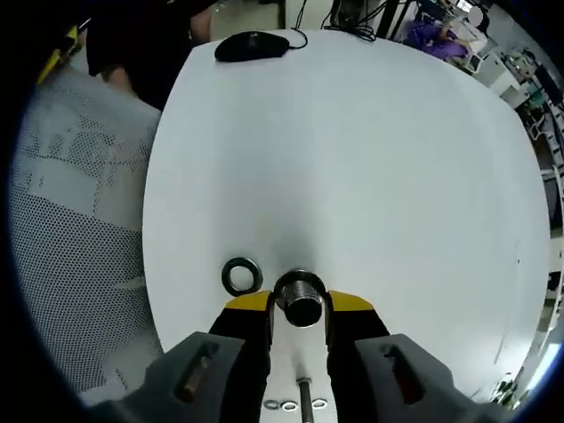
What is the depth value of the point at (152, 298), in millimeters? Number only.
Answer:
153
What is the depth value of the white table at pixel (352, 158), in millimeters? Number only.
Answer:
169
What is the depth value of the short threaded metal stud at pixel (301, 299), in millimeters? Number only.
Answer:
85
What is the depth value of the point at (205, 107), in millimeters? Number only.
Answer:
192
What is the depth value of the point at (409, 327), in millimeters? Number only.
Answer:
134
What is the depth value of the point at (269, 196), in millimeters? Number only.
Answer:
166
